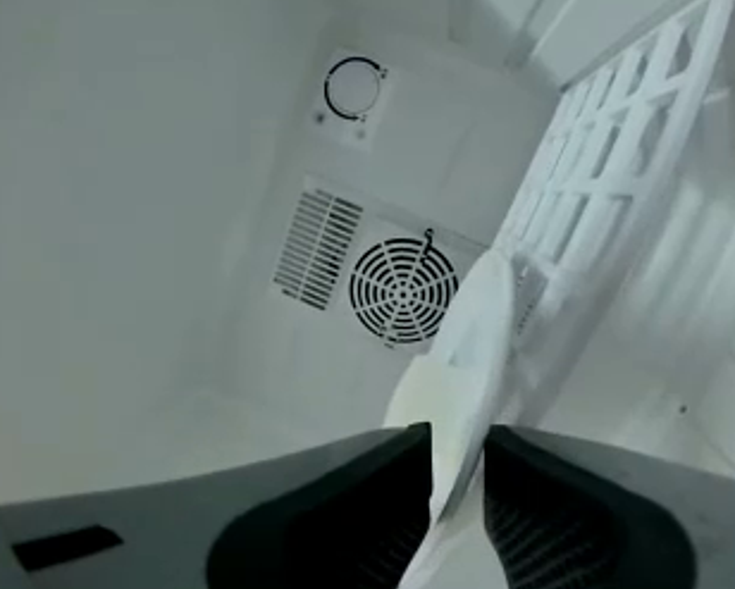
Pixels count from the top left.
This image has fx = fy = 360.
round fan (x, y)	(394,289)
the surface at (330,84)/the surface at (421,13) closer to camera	the surface at (421,13)
